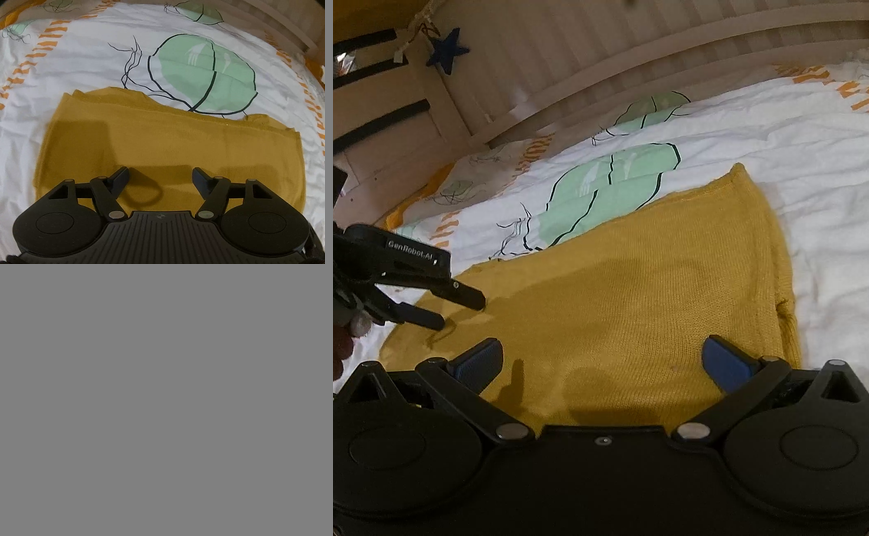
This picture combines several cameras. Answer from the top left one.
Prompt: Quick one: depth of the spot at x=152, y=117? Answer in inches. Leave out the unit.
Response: 8.1

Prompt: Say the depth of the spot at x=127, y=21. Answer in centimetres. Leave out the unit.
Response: 35.5

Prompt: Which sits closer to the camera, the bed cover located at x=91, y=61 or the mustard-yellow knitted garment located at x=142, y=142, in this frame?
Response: mustard-yellow knitted garment

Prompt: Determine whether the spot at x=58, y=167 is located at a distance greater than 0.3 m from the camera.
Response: No.

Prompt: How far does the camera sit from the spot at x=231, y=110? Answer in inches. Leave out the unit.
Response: 9.6

